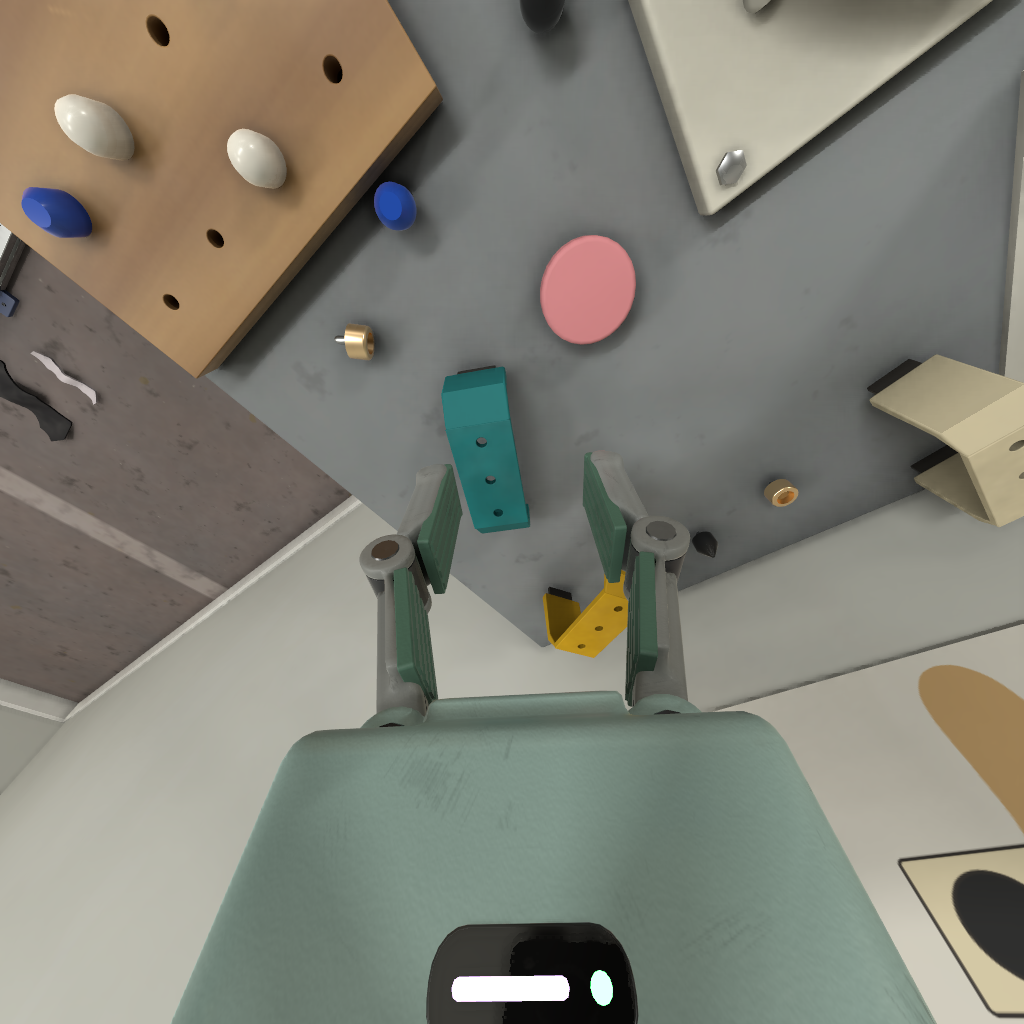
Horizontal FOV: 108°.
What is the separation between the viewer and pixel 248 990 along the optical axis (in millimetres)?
35

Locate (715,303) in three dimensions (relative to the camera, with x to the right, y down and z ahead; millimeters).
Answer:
(95, -97, 172)

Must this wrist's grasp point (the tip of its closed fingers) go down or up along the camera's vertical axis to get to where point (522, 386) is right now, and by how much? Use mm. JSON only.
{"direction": "up", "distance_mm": 63}

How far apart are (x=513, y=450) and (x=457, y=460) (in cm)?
2.7

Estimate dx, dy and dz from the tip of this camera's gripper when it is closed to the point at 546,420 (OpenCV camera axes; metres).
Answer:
(0.016, -0.048, 0.070)

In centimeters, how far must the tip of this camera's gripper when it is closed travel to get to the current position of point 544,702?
8.4

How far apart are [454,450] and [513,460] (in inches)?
1.12

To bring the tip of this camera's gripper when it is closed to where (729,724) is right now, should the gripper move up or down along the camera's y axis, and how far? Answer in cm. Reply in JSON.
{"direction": "down", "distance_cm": 3.2}

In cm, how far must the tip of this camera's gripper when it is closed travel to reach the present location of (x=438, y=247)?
11.7

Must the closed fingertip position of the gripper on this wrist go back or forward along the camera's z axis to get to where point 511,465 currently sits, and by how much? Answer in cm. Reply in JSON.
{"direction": "forward", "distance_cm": 4.2}

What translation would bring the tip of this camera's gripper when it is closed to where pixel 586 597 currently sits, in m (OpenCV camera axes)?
(0.057, 0.073, 0.164)

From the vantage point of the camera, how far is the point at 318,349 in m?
0.182

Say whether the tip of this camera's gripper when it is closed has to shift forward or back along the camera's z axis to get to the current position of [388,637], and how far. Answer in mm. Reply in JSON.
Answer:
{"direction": "back", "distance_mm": 54}

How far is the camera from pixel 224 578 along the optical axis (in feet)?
4.825

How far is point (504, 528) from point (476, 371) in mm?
85

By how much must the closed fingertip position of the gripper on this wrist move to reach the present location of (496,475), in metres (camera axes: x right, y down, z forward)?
(-0.011, -0.015, 0.046)

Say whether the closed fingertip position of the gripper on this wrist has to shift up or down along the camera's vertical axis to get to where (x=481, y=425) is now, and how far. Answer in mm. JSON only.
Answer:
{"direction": "up", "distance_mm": 36}

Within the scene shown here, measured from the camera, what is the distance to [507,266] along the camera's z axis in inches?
6.37

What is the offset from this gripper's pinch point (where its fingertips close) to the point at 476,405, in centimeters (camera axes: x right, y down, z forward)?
(-1.9, -4.5, 3.0)

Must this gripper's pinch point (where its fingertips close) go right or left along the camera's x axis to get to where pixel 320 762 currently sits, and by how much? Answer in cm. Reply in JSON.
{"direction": "left", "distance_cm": 3.0}
